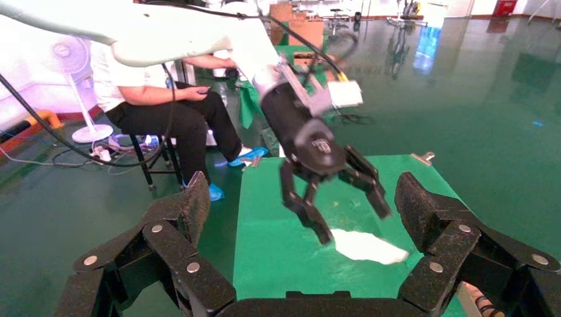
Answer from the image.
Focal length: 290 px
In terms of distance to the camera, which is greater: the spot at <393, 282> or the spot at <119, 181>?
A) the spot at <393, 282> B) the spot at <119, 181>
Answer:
B
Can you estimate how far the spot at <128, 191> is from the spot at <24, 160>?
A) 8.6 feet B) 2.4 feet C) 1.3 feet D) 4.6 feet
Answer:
B
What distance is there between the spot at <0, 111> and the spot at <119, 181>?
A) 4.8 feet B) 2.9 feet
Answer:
B
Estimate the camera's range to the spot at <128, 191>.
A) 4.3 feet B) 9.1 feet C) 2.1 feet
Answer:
A
